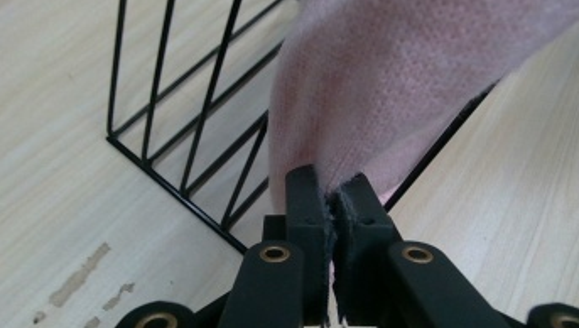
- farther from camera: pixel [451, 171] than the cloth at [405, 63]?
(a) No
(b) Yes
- b
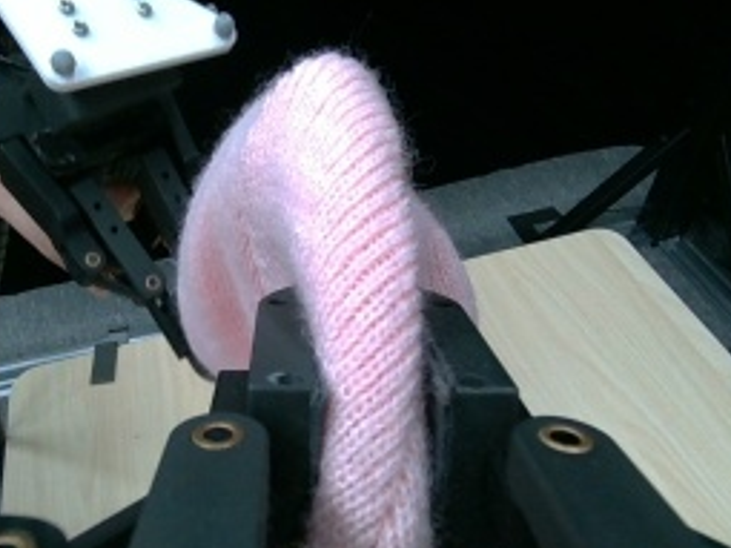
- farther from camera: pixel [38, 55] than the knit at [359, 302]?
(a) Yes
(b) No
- a
